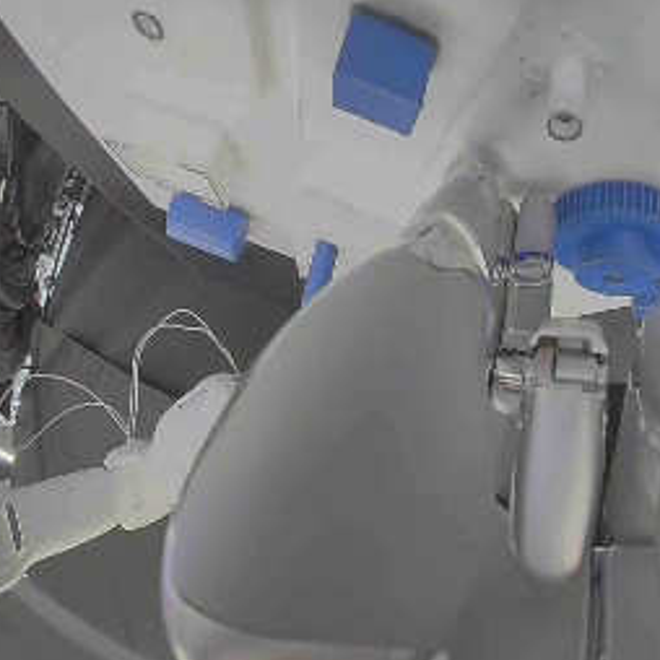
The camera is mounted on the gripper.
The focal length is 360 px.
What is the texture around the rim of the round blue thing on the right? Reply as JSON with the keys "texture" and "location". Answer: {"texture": "ridged with evenly spaced teeth", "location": "outer rim"}
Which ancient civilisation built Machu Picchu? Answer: The Inca built Machu Picchu in the fifteenth century.
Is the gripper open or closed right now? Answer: I can't tell for certain from this view whether it is open or closed.
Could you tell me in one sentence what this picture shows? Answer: A grey robot hand is seen up close over a pale work surface holding several blue parts, including a toothed wheel and a block, with a white robot arm at the lower left.
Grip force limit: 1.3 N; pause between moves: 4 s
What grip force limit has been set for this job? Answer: 1.3 N
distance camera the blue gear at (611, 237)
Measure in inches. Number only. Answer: 3.9
